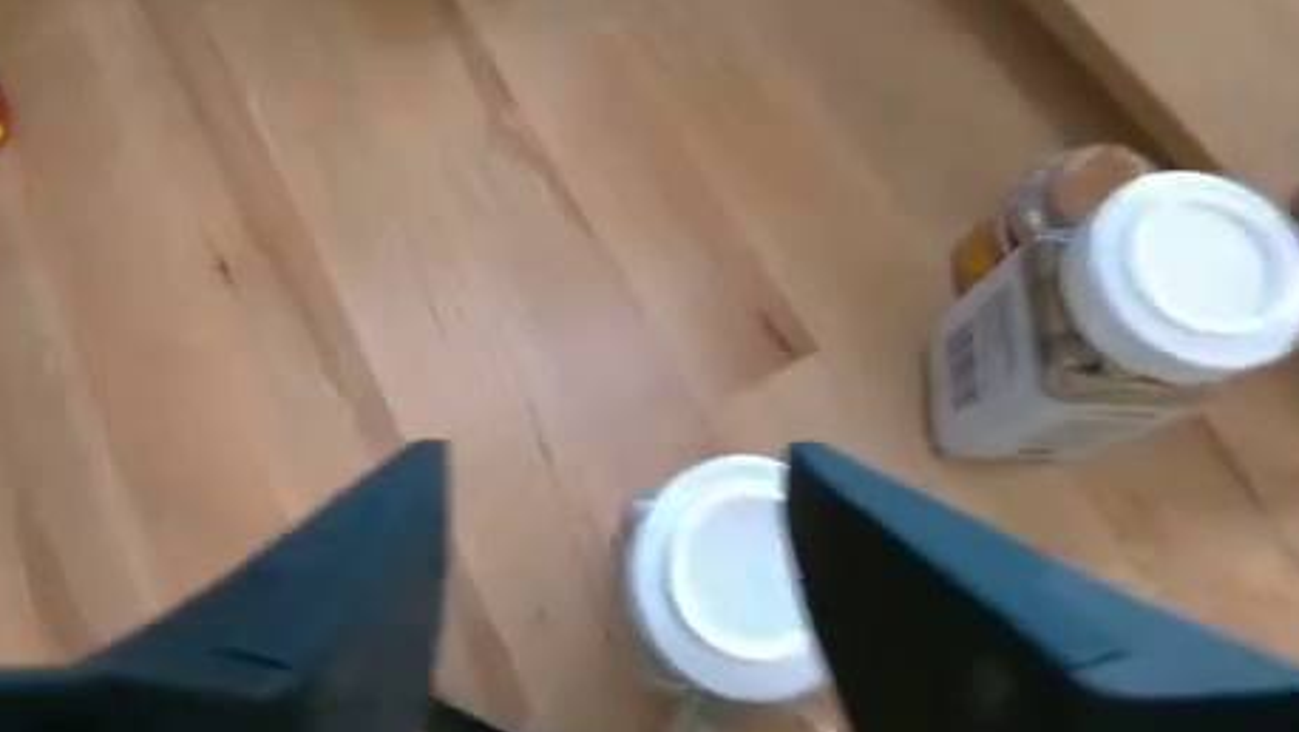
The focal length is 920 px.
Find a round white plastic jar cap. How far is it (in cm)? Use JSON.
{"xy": [1189, 265], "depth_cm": 18.7}
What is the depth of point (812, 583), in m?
0.097
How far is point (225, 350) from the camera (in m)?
0.305
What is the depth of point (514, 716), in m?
0.264
